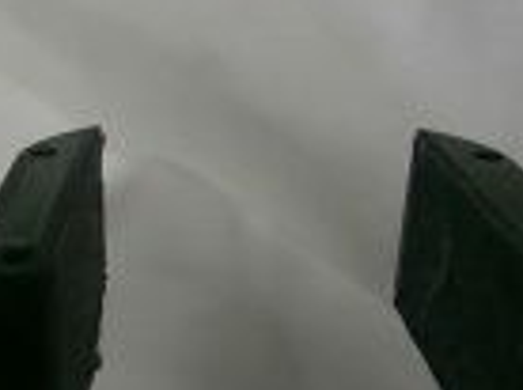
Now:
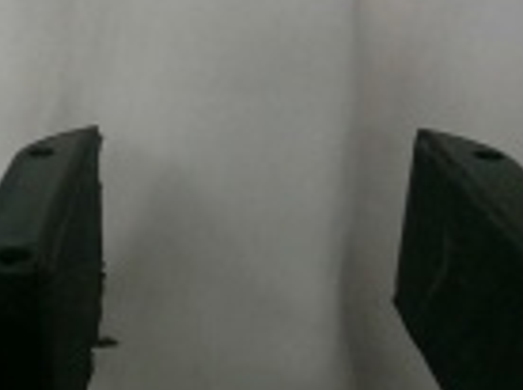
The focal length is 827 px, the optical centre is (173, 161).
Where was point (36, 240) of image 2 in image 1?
on the gripper
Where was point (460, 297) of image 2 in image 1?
on the gripper
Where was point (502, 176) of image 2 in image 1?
on the gripper
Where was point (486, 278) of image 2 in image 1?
on the gripper
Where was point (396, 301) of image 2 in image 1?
on the gripper
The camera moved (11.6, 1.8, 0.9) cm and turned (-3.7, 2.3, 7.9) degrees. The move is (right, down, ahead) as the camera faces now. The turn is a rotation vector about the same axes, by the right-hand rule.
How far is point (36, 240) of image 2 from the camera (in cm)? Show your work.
Same point in image 1: it moves with the camera, so can't triangulate
Depth ≈ 7.5 cm
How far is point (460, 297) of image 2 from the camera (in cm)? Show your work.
Same point in image 1: it moves with the camera, so can't triangulate
Depth ≈ 8.5 cm
